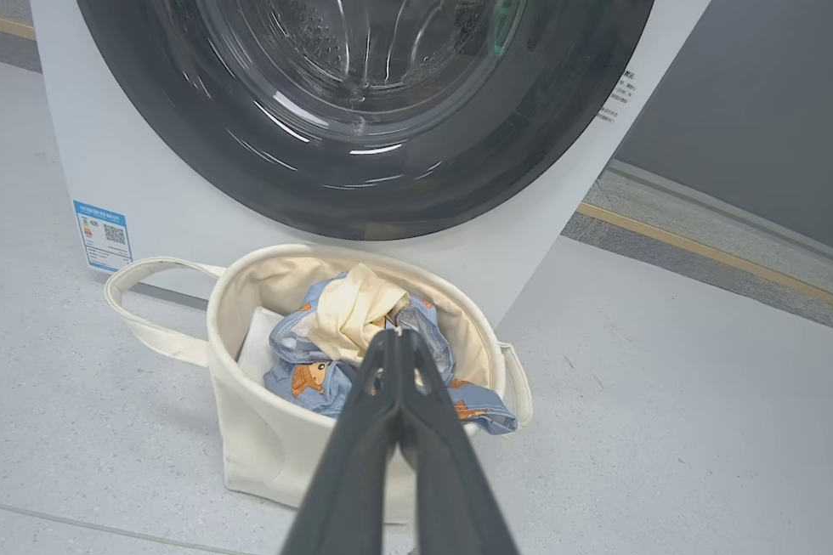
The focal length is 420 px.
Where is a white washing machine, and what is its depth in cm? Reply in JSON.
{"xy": [399, 128], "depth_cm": 43.7}
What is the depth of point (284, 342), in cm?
45.7
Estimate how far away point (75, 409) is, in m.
0.483
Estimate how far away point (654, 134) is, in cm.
129.8
